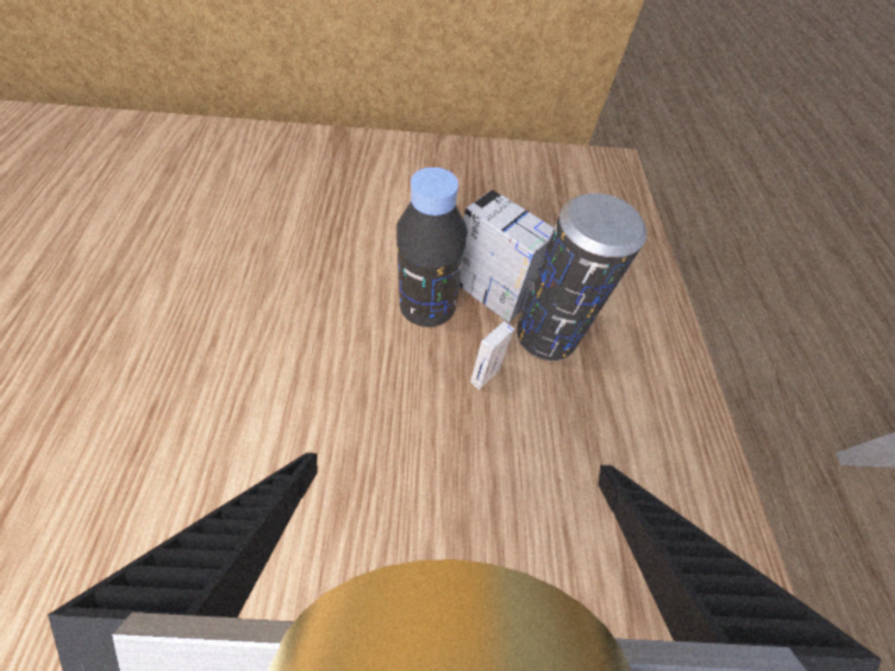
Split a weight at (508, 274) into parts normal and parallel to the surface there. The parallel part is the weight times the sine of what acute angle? 90 deg.
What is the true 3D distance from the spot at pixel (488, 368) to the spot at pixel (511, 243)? 9.2cm.
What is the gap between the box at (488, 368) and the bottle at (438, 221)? 5.4cm.
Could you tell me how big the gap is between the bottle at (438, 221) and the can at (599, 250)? 5.5cm.
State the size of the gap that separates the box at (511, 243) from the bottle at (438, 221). 0.9cm.
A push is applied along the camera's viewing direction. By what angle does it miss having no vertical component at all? 58 deg.
